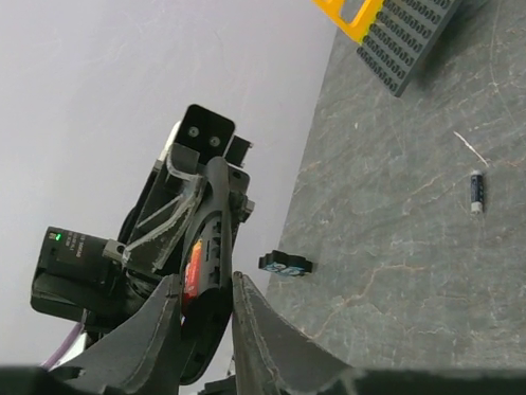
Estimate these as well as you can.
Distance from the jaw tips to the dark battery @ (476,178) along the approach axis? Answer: The approach-axis offset between the TCP and the dark battery @ (476,178) is 23.3 centimetres.
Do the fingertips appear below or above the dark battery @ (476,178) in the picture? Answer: The fingertips appear below the dark battery @ (476,178) in the picture.
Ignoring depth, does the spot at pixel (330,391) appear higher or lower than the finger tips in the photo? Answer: In the photo, the spot at pixel (330,391) appears lower than the finger tips.
